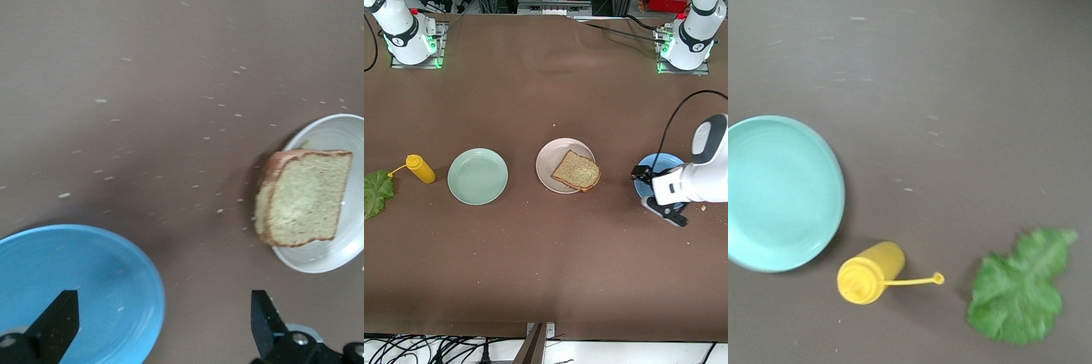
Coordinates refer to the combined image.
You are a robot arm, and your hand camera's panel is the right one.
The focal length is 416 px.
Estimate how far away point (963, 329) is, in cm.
53.6
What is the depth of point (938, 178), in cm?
52.0
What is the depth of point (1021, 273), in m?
0.502
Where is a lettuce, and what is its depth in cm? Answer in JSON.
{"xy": [1020, 289], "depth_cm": 50.3}
